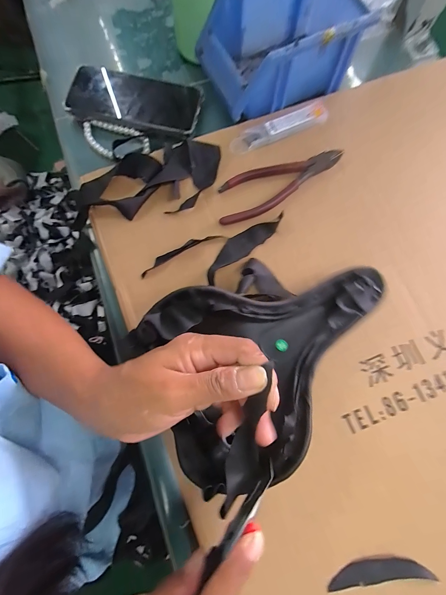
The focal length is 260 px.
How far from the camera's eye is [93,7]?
424mm

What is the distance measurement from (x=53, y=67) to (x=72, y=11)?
0.406 ft

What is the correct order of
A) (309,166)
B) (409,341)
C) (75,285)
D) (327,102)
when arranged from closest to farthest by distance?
(409,341) → (309,166) → (327,102) → (75,285)

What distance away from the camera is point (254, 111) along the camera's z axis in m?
0.350

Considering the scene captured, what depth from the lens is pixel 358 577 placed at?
0.218 metres

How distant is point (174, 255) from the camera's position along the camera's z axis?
29.9 centimetres

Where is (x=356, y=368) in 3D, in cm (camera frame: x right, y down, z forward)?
(13.9, 7.5, 26.9)

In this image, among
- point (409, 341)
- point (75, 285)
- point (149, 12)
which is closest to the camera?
point (409, 341)

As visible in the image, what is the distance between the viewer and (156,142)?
36.0 centimetres

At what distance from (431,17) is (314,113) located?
0.251m

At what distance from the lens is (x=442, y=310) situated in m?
0.292

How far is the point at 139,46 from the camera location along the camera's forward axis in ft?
1.397

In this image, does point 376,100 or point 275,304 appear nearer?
point 275,304

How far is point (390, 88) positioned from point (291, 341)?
36.8cm

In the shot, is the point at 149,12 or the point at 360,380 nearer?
the point at 360,380

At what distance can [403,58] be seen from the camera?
42.3 centimetres

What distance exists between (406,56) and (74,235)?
1052mm

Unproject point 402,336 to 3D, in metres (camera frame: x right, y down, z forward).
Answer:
(0.191, 0.043, 0.279)

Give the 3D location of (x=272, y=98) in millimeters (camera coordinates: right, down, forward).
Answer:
(61, -242, 345)

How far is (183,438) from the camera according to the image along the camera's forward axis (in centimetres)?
20.5

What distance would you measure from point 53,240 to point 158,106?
0.872m

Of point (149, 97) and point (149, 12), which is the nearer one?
point (149, 97)

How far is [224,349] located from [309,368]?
10.0 centimetres
